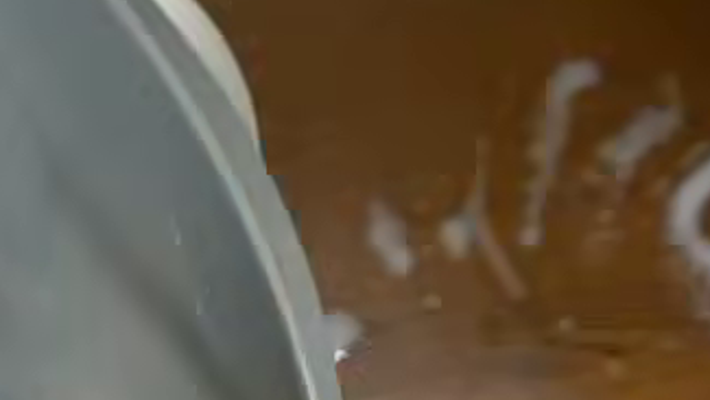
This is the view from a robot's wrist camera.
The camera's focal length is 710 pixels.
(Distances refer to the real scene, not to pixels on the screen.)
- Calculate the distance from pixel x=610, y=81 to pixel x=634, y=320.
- The estimated distance from pixel x=634, y=320 to pixel x=610, y=81 is 13.3 centimetres.
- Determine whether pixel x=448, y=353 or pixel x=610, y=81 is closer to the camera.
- In this photo, of pixel x=448, y=353 and pixel x=610, y=81, the one closer to the camera is pixel x=448, y=353.
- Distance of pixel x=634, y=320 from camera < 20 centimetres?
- No.
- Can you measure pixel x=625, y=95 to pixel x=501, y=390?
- The 3D distance between pixel x=625, y=95 and pixel x=501, y=390 comes to 18.4 centimetres.
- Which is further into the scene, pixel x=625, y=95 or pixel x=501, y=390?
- Ranking pixel x=625, y=95 and pixel x=501, y=390 by depth, the farther comes out as pixel x=625, y=95.
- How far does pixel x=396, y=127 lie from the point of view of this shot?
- The depth at pixel x=396, y=127 is 35.3 centimetres.
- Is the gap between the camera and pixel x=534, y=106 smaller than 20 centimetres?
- No.
